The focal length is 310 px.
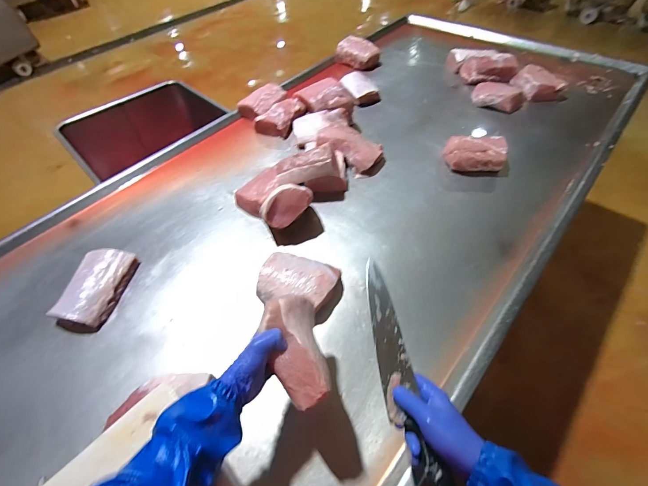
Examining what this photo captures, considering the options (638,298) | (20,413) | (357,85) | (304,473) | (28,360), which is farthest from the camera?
(638,298)

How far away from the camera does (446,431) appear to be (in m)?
0.375

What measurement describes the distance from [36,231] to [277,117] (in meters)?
0.795

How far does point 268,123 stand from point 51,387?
0.912 m

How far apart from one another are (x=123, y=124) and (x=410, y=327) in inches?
66.50

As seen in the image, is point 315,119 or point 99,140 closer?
point 315,119

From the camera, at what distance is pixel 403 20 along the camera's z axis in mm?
1652

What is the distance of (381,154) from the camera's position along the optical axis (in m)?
0.962

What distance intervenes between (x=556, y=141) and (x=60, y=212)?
1562 mm

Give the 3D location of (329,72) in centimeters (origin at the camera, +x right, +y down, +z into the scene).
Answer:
(2.5, -78.2, 144.6)

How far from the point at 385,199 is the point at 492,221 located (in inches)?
11.36

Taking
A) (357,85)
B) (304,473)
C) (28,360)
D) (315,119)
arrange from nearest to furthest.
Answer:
1. (304,473)
2. (28,360)
3. (315,119)
4. (357,85)

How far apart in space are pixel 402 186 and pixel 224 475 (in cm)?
80.3

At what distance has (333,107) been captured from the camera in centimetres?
102.2

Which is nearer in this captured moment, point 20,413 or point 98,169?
point 20,413

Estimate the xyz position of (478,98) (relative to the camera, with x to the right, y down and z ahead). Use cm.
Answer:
(54.8, -51.2, 112.4)

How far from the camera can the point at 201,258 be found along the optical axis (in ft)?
2.647

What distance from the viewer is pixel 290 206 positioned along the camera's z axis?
75.9 cm

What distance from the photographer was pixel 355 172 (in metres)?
0.951

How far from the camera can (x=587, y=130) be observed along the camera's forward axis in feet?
3.394

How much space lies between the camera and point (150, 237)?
84.0cm

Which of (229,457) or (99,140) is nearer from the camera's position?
(229,457)

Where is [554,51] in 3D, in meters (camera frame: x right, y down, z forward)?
(0.976, -0.810, 1.350)
